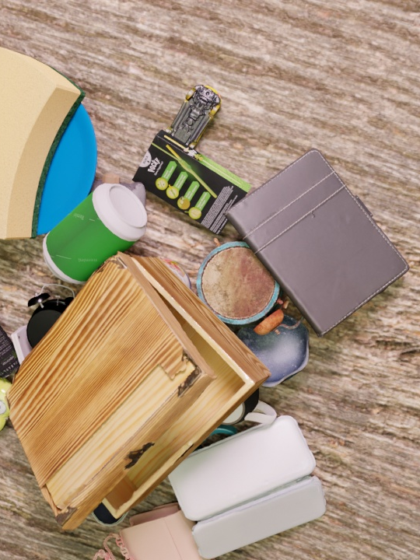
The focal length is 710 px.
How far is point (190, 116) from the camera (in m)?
0.98
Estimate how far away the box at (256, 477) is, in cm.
104.9
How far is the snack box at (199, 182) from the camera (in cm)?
100.0
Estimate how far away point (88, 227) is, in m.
0.92
